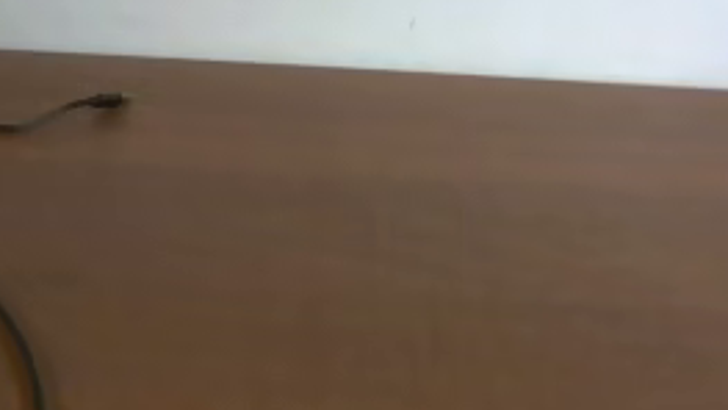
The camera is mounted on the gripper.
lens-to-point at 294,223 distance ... 18.0 inches
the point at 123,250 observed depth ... 16.3 inches
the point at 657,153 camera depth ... 23.1 inches
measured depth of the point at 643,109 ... 25.0 inches
